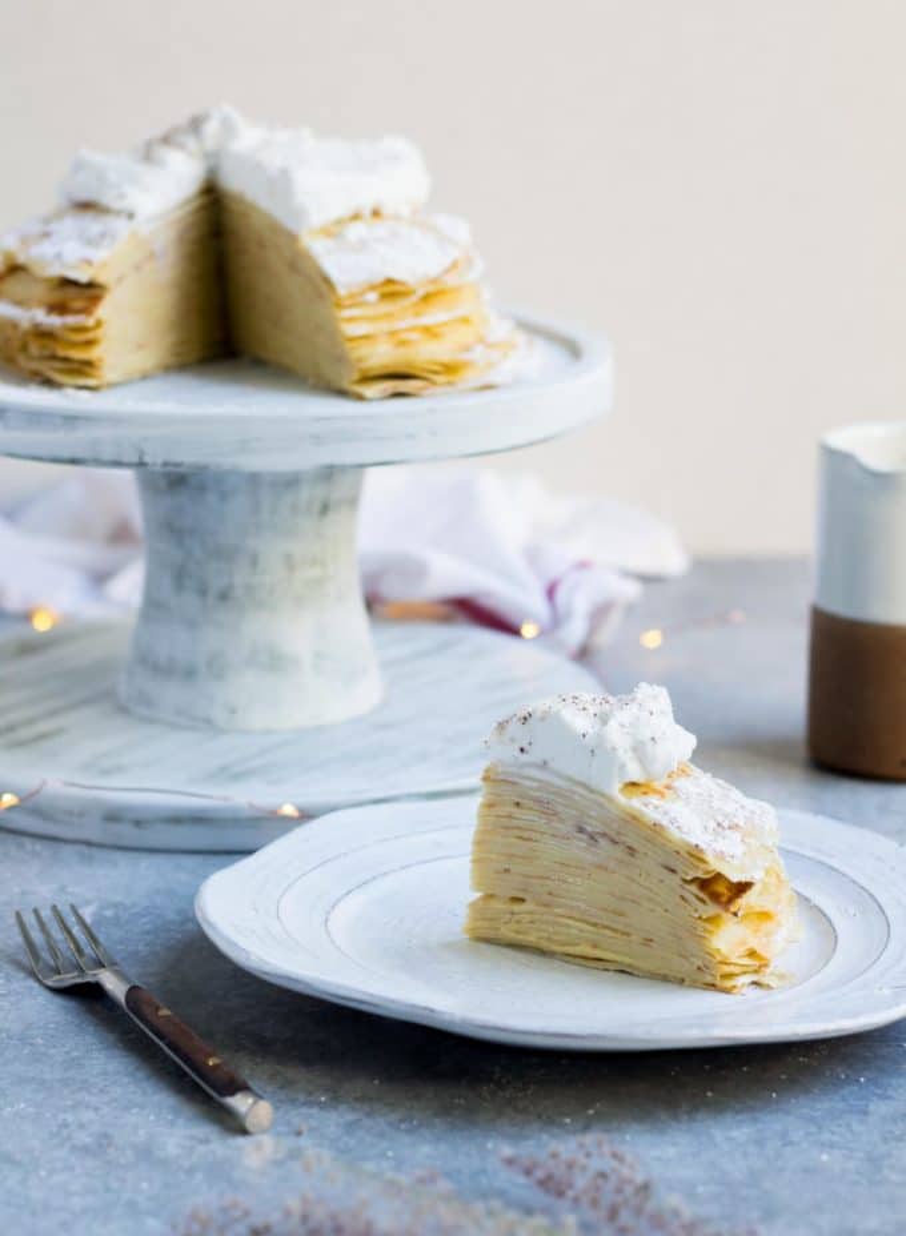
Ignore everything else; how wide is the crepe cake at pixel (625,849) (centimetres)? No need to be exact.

8 centimetres.

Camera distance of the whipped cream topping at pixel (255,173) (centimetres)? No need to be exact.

127 centimetres.

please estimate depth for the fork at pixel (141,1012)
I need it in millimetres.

1003 millimetres.

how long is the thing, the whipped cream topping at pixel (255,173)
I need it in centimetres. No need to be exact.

14 centimetres.

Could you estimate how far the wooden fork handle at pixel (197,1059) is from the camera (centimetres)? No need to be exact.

97 centimetres.

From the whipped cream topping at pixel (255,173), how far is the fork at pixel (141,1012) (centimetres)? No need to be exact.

39 centimetres.

